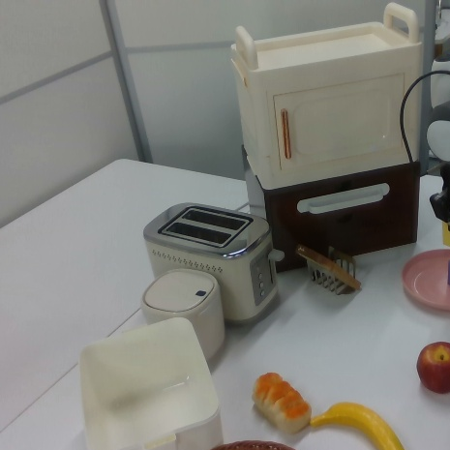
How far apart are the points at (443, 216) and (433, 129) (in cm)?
25.5
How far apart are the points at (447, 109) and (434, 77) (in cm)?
12.0
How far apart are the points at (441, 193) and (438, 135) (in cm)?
22.3
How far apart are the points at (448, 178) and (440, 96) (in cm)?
16.6
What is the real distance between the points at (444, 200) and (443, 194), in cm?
1.3
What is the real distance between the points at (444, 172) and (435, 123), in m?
0.20
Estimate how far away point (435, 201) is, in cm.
108.8
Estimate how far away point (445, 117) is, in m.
0.87
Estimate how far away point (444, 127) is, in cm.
87.2
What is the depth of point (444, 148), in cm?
88.8
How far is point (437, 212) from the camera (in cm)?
111.7
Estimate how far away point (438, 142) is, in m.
0.89
